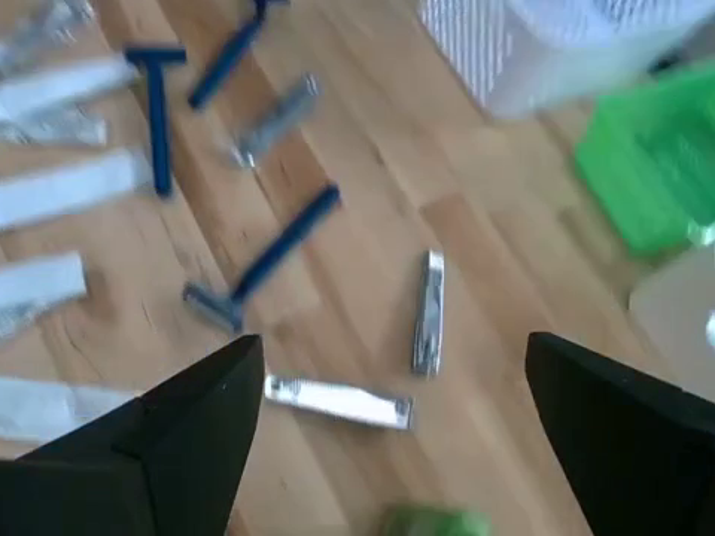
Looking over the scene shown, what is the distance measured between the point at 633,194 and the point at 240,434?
0.315 meters

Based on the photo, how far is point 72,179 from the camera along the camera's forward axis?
0.928ft

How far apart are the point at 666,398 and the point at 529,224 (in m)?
0.278

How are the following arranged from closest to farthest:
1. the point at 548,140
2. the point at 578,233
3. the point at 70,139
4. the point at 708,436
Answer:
the point at 708,436, the point at 70,139, the point at 578,233, the point at 548,140

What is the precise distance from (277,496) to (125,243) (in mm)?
161

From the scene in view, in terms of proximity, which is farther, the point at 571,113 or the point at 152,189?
the point at 571,113

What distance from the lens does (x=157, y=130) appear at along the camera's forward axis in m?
0.299

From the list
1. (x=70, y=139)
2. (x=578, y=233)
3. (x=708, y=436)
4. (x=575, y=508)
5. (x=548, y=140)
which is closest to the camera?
(x=708, y=436)

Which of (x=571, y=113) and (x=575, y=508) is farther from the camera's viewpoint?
(x=571, y=113)

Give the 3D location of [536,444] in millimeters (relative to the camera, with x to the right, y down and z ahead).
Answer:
(103, 101, 275)

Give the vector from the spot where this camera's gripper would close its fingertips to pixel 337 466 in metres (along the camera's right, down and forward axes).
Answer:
(-0.021, 0.084, 0.141)

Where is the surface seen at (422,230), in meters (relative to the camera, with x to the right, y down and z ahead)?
(0.042, -0.025, 0.317)

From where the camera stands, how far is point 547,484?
0.878 ft

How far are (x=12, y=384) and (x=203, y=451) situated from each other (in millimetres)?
219

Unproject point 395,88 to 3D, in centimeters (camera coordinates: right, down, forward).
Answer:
(2.8, -13.4, 36.2)

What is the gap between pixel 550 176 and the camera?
1.171 ft

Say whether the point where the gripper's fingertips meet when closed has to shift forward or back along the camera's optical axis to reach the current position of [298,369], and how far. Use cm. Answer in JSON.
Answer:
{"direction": "forward", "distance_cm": 15.7}

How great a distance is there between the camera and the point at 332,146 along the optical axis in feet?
1.082

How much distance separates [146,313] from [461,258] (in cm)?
19.1

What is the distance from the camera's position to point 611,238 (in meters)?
0.345

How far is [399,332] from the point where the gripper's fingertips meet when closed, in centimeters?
17.9

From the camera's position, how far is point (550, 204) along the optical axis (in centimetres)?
34.7

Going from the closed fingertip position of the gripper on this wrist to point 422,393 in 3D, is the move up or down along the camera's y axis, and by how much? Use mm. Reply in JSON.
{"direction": "down", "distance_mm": 53}

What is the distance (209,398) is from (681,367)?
314 mm

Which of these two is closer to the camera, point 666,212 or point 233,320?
point 233,320

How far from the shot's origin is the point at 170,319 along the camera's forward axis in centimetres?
26.3

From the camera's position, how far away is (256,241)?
11.46 inches
